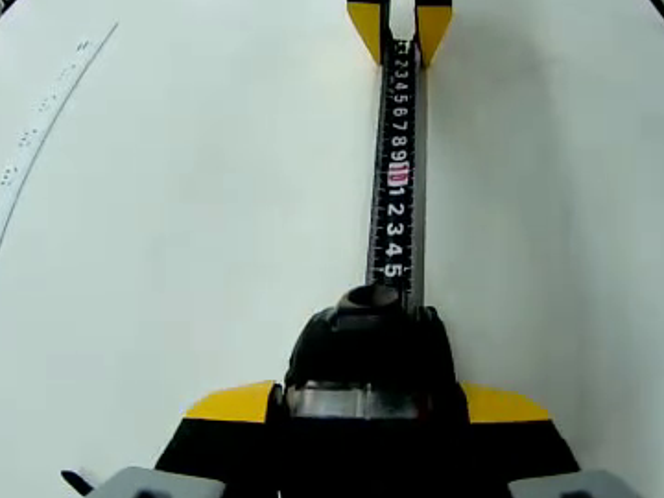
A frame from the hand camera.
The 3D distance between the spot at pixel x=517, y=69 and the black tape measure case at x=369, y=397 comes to 0.23 meters.
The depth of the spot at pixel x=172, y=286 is 0.19 meters.
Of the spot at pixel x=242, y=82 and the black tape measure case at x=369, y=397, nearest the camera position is the black tape measure case at x=369, y=397.
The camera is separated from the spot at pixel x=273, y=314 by 0.18 meters.
